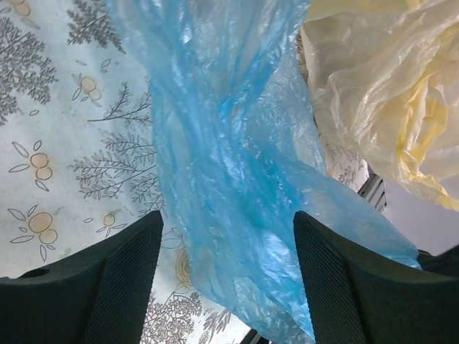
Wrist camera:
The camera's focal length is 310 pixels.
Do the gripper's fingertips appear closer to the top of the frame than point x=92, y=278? yes
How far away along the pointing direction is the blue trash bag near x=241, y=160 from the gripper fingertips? 0.056 m
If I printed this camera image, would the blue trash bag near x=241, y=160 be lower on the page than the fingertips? no
